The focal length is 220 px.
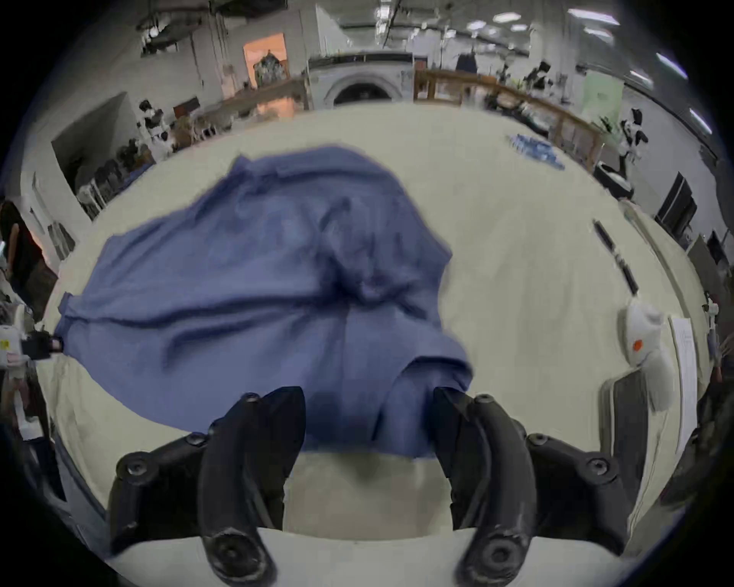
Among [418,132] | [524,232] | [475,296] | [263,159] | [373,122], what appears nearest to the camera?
[475,296]

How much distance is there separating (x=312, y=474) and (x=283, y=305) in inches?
4.54

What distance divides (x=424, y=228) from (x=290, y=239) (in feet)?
0.387

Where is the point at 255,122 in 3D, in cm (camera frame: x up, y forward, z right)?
(142.5, 127.7, -92.2)

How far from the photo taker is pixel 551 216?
0.200 meters

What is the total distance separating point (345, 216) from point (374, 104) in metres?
0.728

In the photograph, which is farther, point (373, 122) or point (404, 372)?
point (373, 122)

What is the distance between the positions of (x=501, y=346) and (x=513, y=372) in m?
0.020

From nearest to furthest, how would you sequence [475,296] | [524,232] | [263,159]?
[475,296], [524,232], [263,159]

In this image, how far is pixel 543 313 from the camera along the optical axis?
135 mm

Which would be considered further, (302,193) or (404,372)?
(302,193)

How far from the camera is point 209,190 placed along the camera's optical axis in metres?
0.217

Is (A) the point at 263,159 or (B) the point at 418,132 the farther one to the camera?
(B) the point at 418,132

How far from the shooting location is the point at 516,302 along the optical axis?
0.142 m

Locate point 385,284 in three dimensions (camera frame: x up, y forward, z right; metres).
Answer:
(0.007, 0.171, 0.015)

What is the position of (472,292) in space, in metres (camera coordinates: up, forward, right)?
(0.001, 0.150, 0.079)

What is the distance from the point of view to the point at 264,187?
0.690ft

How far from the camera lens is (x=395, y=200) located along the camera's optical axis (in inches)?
7.91

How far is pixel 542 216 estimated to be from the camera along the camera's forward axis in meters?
0.200

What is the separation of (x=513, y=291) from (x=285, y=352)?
0.175 metres

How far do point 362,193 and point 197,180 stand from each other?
409mm

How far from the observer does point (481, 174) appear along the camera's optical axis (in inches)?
9.86

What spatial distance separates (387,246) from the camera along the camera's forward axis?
0.170 metres
